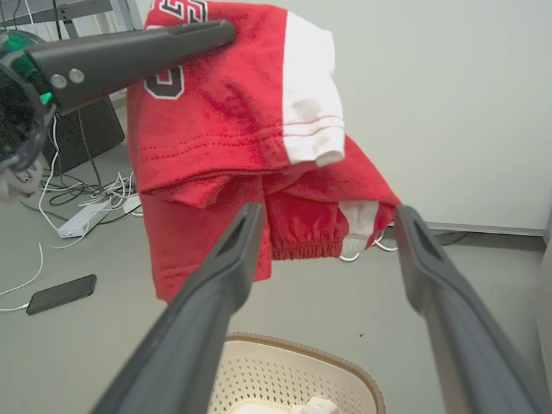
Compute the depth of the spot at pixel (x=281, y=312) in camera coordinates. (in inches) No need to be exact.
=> 30 in
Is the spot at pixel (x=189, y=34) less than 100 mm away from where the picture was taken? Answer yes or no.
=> no
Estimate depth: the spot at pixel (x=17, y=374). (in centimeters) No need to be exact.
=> 76 cm
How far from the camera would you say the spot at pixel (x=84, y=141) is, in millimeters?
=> 1927 mm
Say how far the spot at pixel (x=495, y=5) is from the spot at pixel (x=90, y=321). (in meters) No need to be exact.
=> 1.09 m
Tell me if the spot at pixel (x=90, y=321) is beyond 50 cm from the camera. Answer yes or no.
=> yes
